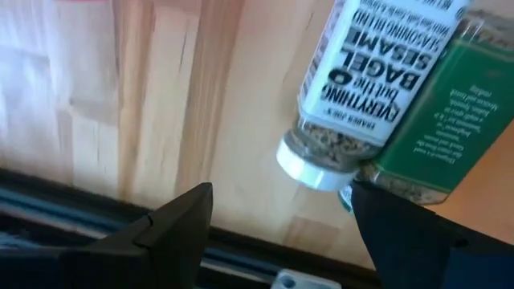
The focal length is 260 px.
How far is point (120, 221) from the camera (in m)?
0.20
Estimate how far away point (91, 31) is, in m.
0.15
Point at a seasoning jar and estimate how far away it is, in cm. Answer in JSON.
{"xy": [384, 39], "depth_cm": 9.7}
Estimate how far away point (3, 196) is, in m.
0.20
